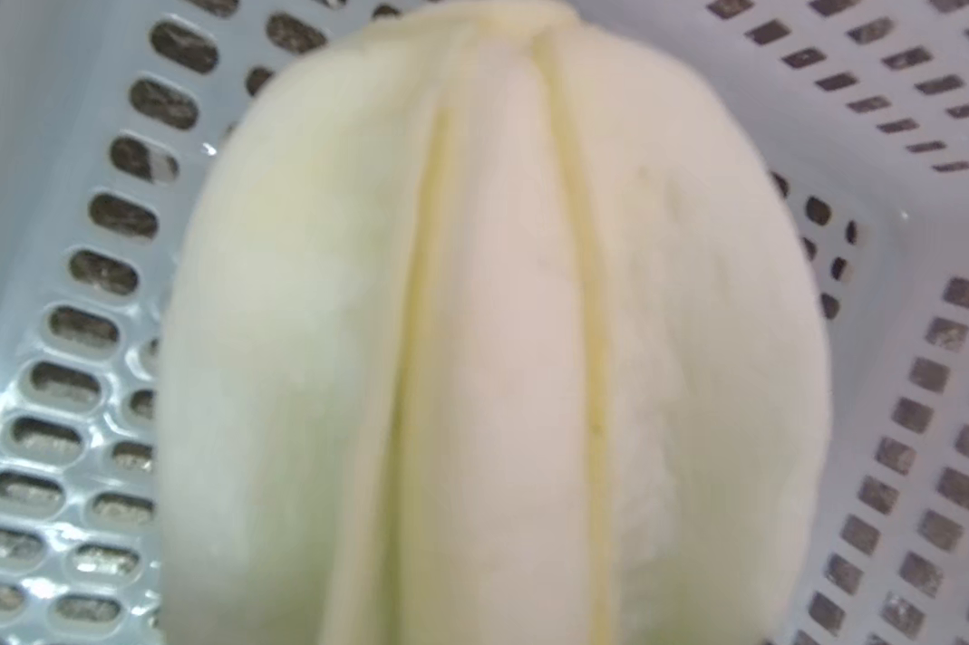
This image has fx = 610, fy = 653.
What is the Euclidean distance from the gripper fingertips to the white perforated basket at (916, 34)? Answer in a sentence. The white perforated basket at (916, 34) is located 11.1 centimetres from the end effector's fingertips.
